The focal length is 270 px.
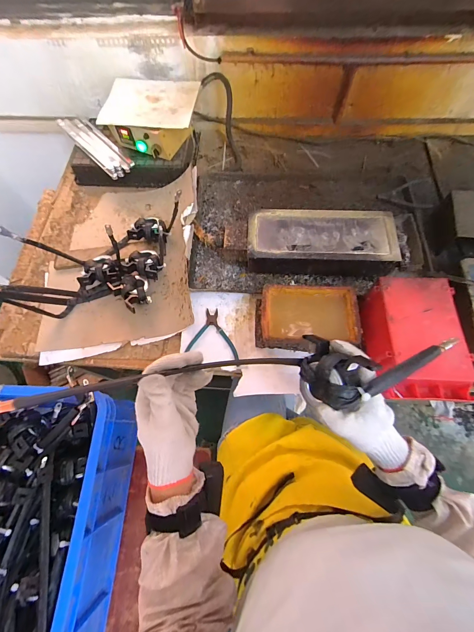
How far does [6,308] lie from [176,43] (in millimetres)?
842

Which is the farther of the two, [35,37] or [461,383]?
[35,37]

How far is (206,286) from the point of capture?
2.270 ft

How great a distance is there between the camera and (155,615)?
0.970 feet

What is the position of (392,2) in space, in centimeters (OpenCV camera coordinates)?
(37.8, -76.2, 66.5)

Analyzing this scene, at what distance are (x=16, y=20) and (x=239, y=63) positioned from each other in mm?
648

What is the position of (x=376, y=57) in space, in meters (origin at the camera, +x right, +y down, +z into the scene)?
(0.380, -0.707, 0.748)

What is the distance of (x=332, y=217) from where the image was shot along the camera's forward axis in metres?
0.660

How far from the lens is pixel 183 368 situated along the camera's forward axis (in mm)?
315

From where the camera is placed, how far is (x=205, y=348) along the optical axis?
640 mm

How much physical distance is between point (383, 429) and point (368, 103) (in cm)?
97.3

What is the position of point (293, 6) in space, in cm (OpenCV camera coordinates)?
(13.7, -75.5, 66.9)

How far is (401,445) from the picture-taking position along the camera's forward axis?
1.113 ft

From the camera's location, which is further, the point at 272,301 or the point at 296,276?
the point at 296,276

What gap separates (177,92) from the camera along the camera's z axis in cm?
77.3

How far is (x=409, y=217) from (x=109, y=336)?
792 millimetres

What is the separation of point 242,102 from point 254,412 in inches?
36.61

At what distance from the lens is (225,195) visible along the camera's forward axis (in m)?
0.811

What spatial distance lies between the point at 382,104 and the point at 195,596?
47.60 inches

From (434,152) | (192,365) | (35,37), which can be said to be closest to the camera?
(192,365)

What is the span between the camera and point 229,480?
0.528 meters

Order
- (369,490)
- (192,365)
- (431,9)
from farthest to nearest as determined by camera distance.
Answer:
(431,9), (369,490), (192,365)

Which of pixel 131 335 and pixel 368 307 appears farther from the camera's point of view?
pixel 131 335
